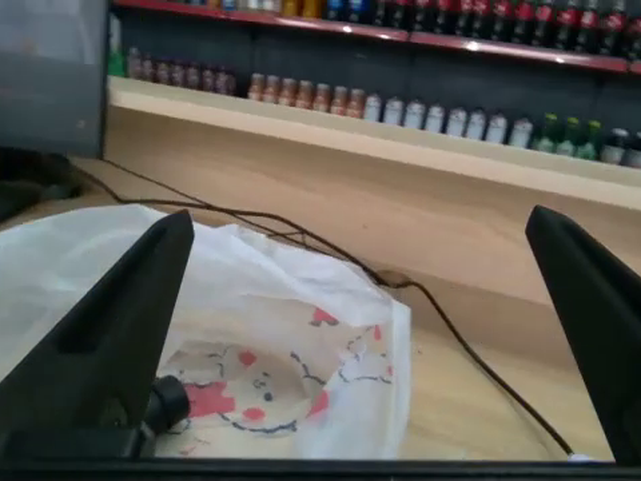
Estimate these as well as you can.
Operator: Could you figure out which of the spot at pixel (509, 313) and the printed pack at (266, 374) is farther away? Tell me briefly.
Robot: I'd go with the spot at pixel (509, 313).
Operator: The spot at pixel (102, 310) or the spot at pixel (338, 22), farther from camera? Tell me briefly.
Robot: The more distant is the spot at pixel (338, 22).
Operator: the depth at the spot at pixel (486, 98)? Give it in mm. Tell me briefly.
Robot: 1667 mm or so.
